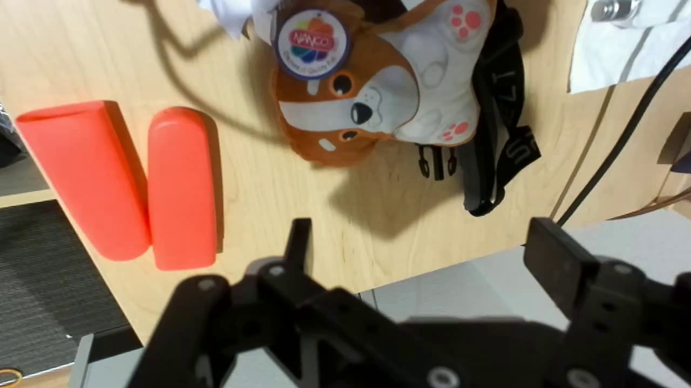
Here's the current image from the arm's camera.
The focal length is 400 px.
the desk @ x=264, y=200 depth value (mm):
295
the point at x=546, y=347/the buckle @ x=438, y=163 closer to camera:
point at x=546, y=347
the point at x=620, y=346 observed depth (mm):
78
